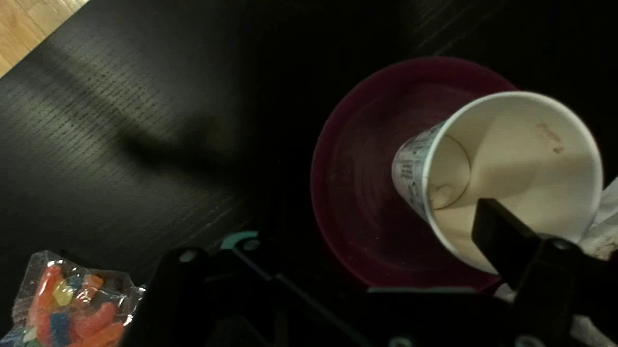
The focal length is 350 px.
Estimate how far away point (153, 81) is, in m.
0.274
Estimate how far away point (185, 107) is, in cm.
27.6
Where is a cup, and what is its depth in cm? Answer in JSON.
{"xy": [509, 152], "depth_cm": 23.1}
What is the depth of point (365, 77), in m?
0.279
